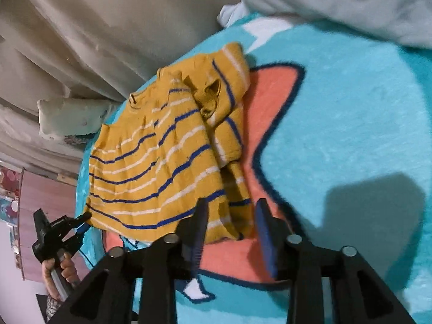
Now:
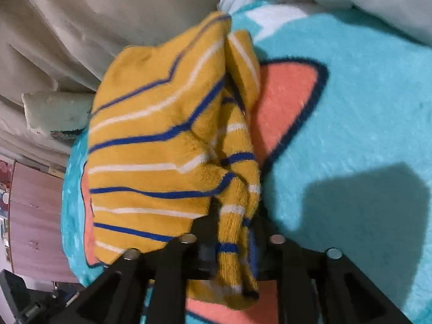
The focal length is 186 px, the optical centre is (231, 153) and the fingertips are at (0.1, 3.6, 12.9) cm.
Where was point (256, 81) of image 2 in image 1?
[245, 82]
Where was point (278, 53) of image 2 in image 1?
[268, 59]
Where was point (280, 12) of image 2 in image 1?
[270, 24]
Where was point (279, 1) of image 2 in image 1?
[269, 14]
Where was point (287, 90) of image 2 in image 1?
[272, 89]
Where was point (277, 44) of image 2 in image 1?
[267, 51]
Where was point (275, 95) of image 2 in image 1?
[262, 94]
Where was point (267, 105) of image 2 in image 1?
[255, 104]
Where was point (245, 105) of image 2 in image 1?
[236, 103]
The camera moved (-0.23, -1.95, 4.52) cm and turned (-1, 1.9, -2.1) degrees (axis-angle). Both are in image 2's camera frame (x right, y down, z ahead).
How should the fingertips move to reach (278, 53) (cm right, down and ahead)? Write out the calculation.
Same point in image 1: (268, 59)
Lens distortion: noticeable, but triangulation still works here
Without the rotation = (268, 59) rotated by (1, -1.9, 2.1) degrees = (265, 57)
Shift in x = 265 - 278 = -13 px
Pixels from centre = 265 - 231 = 34 px
Depth = (focal length * move right - pixels from centre * move ahead) / shift = (186 * (-0.23) - 34 * 4.52) / (-13) = (-42.78 - 153.68) / (-13) = -196.46 / (-13) = 15.1 cm
Right of the camera ~ 4.4 cm
Down from the camera ~ -9.2 cm
Offset = (right, down, depth) - fingertips = (4.4, -9.2, 15.1) - (0.1, 3.6, 12.9) = (4.3, -12.8, 2.2) cm
Is that point where the fingertips would close? no
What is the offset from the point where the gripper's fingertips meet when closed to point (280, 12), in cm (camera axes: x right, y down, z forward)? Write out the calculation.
Same point in image 1: (270, 24)
Lens distortion: too large to triangulate
Estimated depth ~ 16.6 cm
Right of the camera ~ 5.7 cm
Down from the camera ~ -16.5 cm
Offset = (right, down, depth) - fingertips = (5.7, -16.5, 16.6) - (0.1, 3.6, 12.9) = (5.6, -20.1, 3.7) cm
Is that point where the fingertips would close? no
